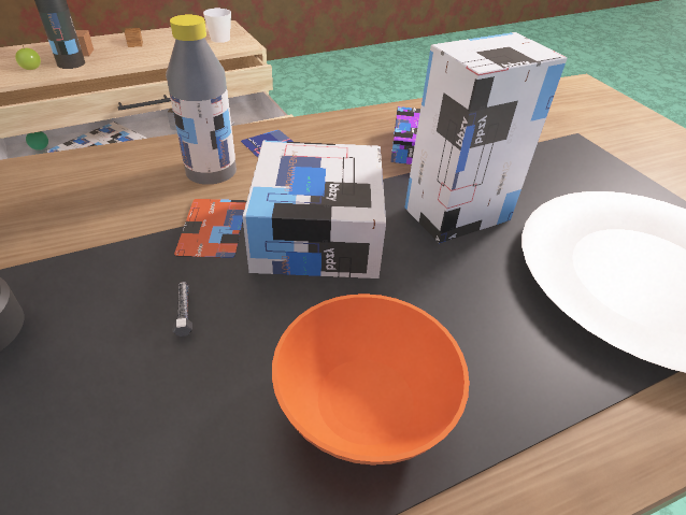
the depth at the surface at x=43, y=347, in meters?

0.365

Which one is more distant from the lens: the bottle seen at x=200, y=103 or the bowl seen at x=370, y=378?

bottle

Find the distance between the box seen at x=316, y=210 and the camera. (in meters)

0.397

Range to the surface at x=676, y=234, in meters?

0.486

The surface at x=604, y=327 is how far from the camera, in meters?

0.386

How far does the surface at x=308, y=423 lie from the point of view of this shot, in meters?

0.312

